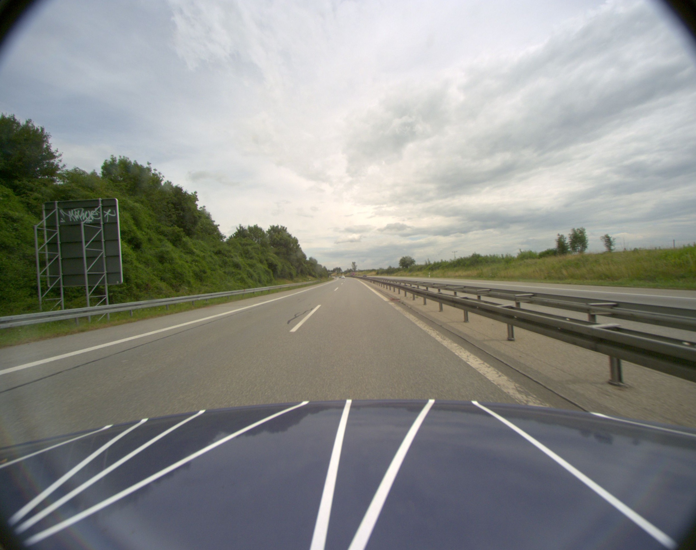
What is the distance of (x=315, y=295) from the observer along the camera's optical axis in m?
20.6

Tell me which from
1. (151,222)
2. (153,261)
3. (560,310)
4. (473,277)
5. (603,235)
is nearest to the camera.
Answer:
(560,310)

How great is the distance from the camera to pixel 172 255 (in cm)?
1891

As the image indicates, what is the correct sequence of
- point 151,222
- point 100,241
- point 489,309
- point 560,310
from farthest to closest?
point 151,222 > point 100,241 > point 489,309 > point 560,310

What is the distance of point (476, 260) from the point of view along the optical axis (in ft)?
145

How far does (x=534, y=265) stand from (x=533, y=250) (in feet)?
17.8

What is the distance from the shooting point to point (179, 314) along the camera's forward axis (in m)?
12.2

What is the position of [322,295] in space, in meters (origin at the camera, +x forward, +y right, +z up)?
(20.58, -2.23, -1.46)

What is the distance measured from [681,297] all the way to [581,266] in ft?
49.8

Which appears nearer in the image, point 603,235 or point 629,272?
point 629,272

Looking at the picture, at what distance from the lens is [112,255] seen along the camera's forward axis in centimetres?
1092

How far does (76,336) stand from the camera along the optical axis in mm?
7825

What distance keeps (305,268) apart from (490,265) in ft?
161

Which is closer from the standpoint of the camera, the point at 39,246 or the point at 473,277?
the point at 39,246

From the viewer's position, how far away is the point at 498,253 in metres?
38.7

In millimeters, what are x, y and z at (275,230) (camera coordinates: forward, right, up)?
(62490, -18913, 12043)

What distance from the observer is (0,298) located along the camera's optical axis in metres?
9.47

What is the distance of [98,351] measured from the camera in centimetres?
604

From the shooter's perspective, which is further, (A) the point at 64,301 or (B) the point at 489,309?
(A) the point at 64,301

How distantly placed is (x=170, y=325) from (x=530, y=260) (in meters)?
36.7

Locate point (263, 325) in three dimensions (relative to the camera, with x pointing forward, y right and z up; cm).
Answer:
(864, -305, -167)

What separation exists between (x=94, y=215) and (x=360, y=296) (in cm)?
1433

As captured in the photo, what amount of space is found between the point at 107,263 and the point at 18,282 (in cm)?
324
